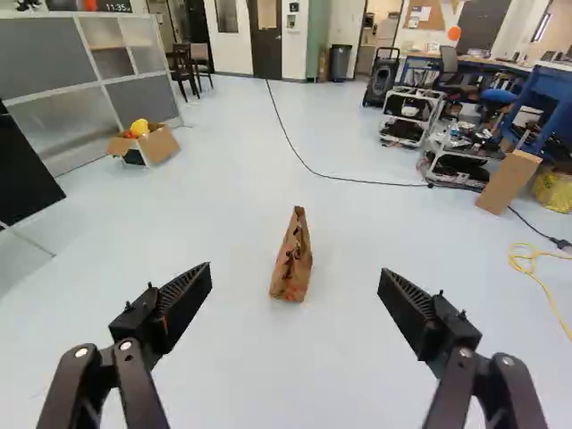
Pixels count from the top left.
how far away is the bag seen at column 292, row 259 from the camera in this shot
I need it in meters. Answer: About 0.95 meters.
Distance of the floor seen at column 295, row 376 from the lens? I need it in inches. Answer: About 33 inches.
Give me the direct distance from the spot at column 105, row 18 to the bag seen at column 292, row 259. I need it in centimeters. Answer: About 278 centimeters.
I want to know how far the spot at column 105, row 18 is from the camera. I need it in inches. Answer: About 72 inches.
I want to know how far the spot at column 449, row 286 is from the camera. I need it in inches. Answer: About 45 inches.
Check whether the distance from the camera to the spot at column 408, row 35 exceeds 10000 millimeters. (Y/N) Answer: N.
